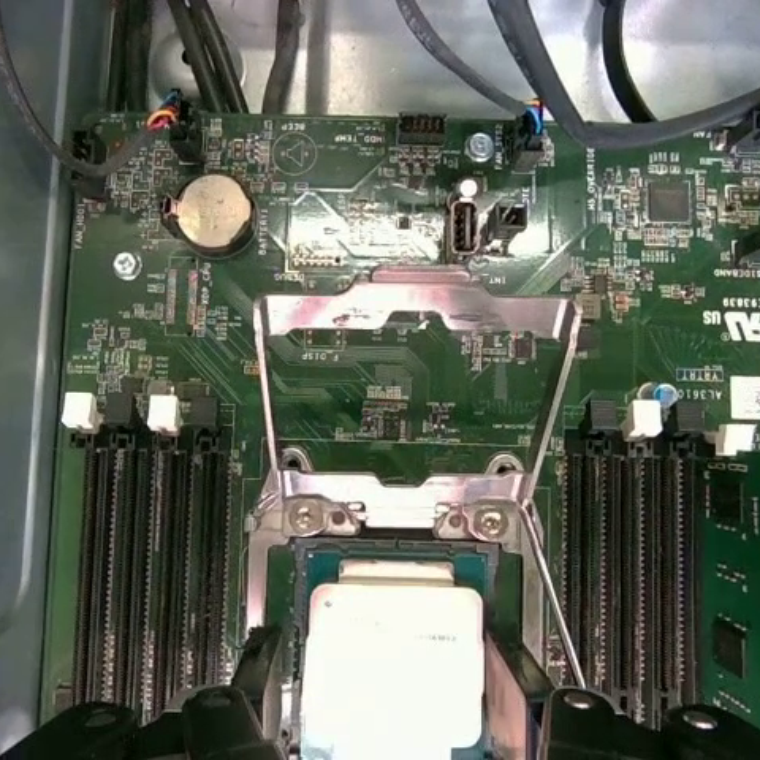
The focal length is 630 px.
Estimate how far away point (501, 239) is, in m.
0.169
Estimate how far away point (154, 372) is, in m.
0.168
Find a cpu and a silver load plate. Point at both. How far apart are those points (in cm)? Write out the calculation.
Cpu: pixel (390, 656), depth ≈ 15.0 cm
Silver load plate: pixel (414, 300), depth ≈ 16.4 cm
Gap across the image ≈ 8.7 cm
Depth gap = 16.4 − 15.0 = 1.4 cm
Total distance = √(gap across the image² + depth gap²) = √(8.7² + 1.4²) = 8.8 cm
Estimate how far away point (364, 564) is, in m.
0.157
